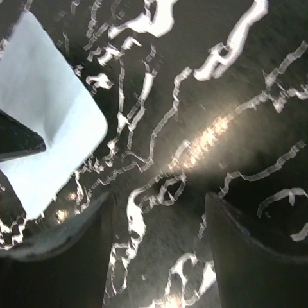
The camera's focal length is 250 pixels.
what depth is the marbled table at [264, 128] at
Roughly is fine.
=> approximately 13 cm
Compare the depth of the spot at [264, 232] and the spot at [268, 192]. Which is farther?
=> the spot at [268, 192]
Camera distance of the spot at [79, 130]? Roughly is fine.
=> approximately 20 cm
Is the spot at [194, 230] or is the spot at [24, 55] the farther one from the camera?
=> the spot at [24, 55]
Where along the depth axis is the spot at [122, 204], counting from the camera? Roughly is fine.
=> approximately 19 cm
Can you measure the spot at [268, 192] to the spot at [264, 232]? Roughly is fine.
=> approximately 6 cm
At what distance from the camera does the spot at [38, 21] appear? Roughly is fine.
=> approximately 21 cm
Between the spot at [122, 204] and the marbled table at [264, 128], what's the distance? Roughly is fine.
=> approximately 11 cm
